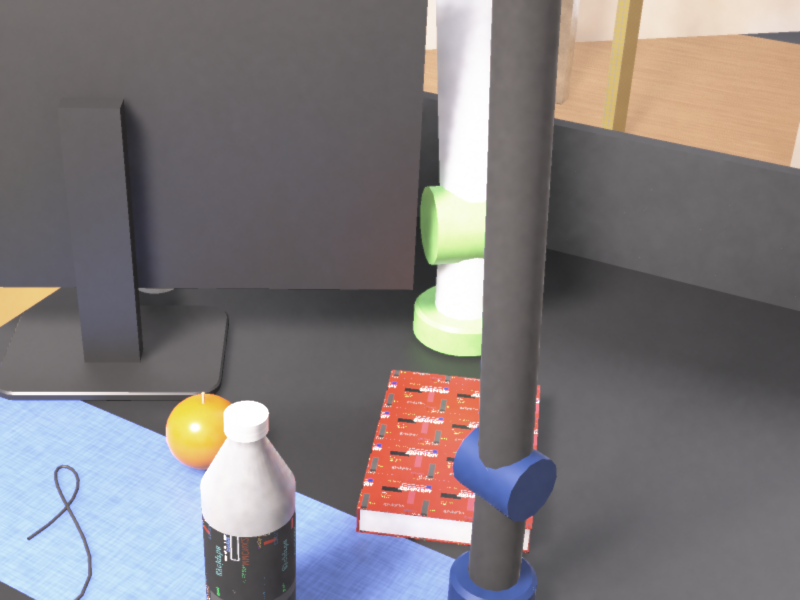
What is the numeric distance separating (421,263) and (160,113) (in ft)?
1.415

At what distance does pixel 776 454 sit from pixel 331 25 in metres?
0.574

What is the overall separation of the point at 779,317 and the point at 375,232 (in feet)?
1.621

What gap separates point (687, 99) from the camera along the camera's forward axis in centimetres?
435.2

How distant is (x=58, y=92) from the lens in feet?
3.594

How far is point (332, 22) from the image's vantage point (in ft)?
3.534

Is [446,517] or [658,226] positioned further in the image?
[658,226]

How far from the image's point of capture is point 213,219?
1168 mm

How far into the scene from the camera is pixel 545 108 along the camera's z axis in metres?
0.714

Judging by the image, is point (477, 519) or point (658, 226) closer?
point (477, 519)

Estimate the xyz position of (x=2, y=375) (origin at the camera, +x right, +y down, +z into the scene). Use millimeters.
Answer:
(-390, 74, 1184)

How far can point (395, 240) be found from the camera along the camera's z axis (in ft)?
3.906

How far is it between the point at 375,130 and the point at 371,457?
0.304 metres

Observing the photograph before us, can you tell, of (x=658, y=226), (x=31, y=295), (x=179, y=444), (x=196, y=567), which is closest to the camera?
(x=196, y=567)

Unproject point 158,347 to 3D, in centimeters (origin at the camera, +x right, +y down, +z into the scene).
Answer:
(-24.8, 4.9, 123.9)

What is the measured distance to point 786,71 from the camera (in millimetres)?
4666

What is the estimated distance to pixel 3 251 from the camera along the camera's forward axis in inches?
46.16

